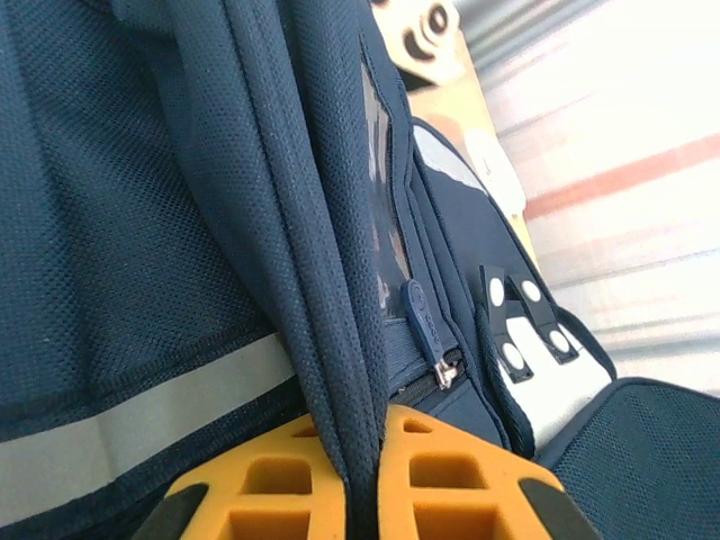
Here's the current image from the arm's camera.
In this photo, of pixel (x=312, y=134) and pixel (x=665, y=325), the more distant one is pixel (x=665, y=325).
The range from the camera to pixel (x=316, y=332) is 6.7 centimetres.
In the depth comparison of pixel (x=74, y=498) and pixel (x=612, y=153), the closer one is pixel (x=74, y=498).
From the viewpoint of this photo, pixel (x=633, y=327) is 58.1 centimetres away.
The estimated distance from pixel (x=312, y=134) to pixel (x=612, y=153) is 61.2 centimetres.
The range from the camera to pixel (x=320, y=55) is 7.3 centimetres.
